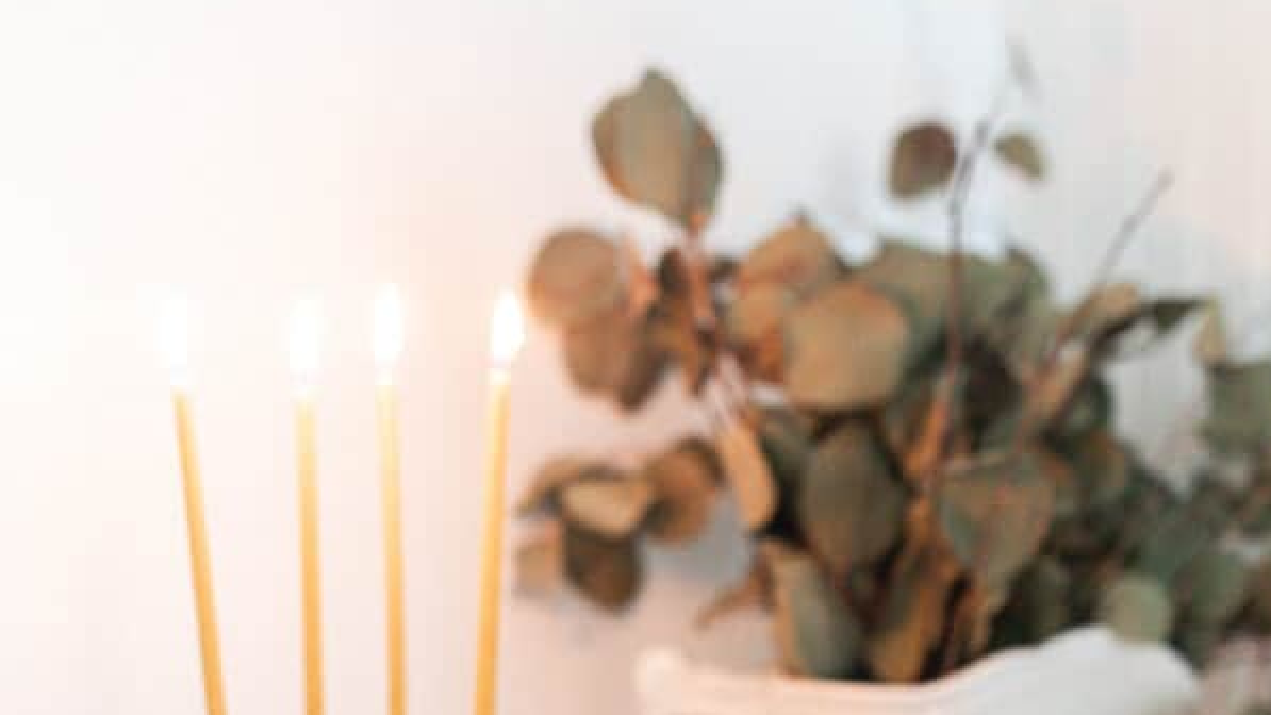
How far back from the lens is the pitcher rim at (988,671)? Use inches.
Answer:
48.5 in
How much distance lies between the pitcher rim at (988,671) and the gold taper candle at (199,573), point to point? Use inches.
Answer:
10.0 in
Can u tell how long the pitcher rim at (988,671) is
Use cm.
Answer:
13.2 cm
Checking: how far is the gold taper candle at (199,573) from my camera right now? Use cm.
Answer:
114.2 cm
